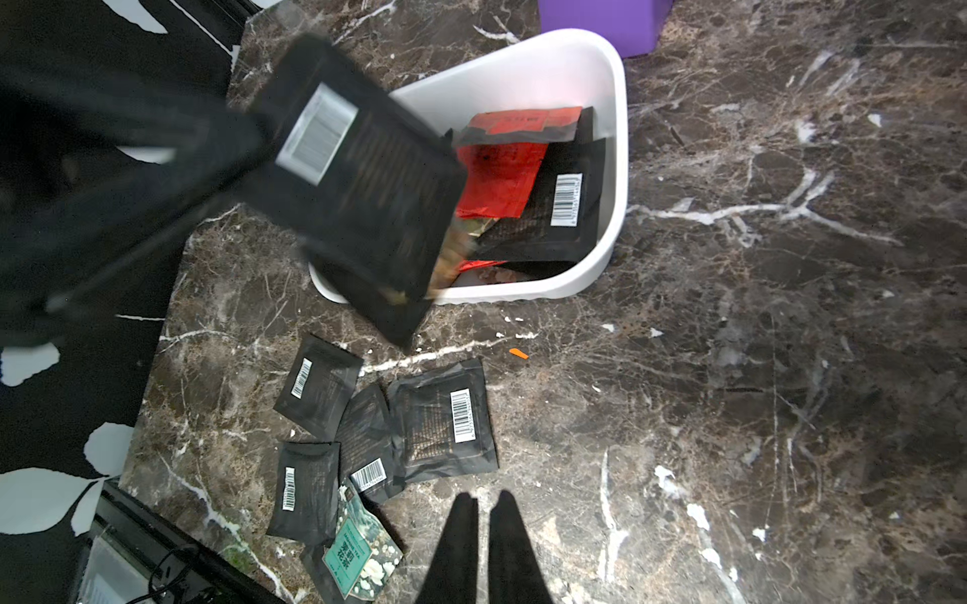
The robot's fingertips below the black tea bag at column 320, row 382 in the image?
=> yes
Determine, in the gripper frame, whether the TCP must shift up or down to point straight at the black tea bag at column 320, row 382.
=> down
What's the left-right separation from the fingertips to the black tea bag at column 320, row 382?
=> 15.5 cm to the left
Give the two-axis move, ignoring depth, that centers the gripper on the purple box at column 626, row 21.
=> 10.4 cm to the right; 15.2 cm up
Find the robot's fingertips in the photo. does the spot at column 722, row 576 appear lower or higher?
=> lower
